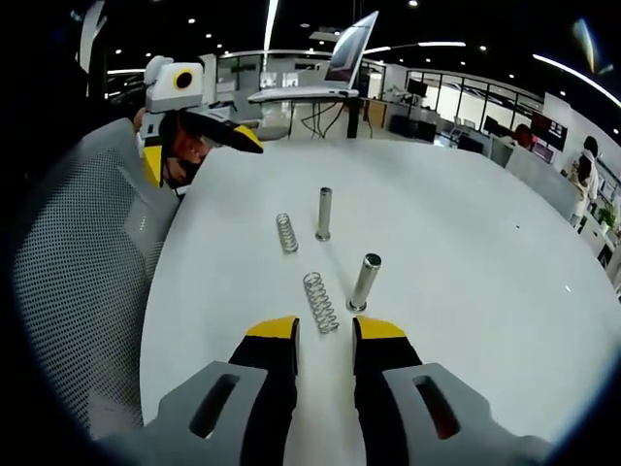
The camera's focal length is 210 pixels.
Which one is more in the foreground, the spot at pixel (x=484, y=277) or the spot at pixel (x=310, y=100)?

Pretty sure it's the spot at pixel (x=484, y=277).

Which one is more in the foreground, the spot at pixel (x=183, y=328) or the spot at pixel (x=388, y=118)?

Pretty sure it's the spot at pixel (x=183, y=328).

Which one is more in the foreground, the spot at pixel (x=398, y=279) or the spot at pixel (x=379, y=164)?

Pretty sure it's the spot at pixel (x=398, y=279).

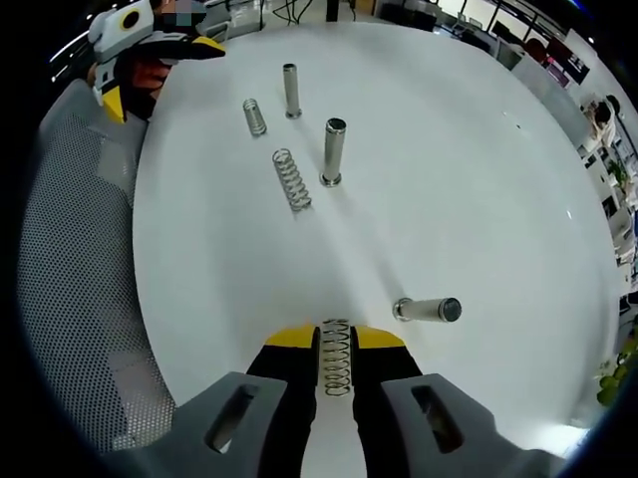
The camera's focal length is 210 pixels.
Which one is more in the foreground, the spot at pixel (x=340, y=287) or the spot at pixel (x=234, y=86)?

Pretty sure it's the spot at pixel (x=340, y=287).

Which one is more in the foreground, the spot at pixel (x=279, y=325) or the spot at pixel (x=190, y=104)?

Pretty sure it's the spot at pixel (x=279, y=325).

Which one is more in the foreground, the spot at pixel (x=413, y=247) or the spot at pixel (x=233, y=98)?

Pretty sure it's the spot at pixel (x=413, y=247).

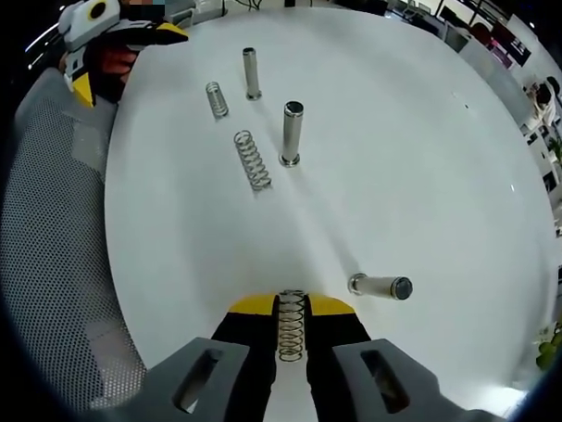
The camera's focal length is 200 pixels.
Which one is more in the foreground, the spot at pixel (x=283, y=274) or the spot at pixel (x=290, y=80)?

Pretty sure it's the spot at pixel (x=283, y=274).

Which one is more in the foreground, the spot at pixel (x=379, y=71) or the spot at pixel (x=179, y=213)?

Pretty sure it's the spot at pixel (x=179, y=213).

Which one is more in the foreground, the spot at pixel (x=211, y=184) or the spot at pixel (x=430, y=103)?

Pretty sure it's the spot at pixel (x=211, y=184).

